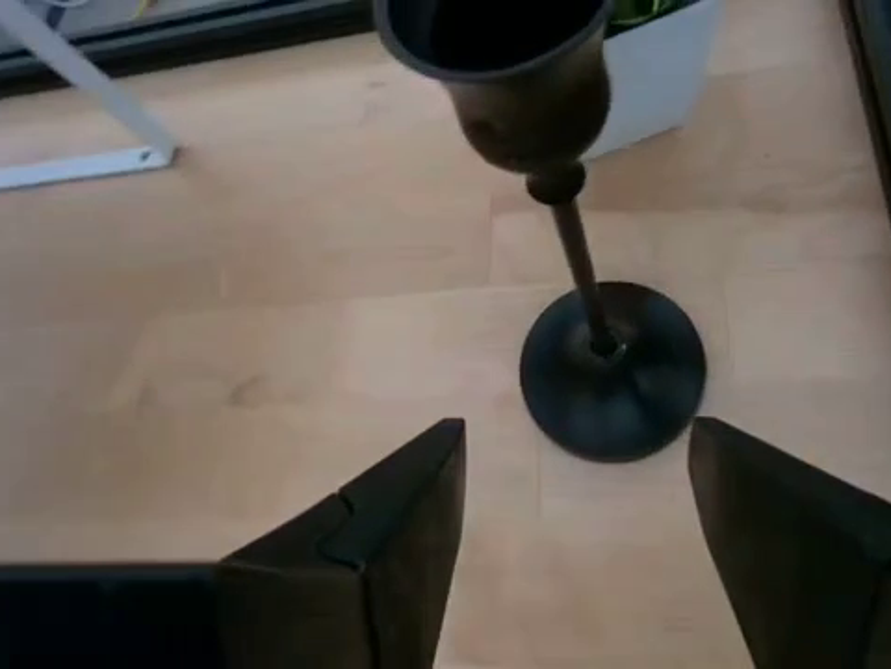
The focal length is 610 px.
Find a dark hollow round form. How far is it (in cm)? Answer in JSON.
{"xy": [611, 406], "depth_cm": 22.1}
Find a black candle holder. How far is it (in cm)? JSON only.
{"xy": [615, 368], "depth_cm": 22.5}
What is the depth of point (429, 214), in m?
0.280
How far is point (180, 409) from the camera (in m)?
0.269
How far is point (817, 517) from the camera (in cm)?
6.9
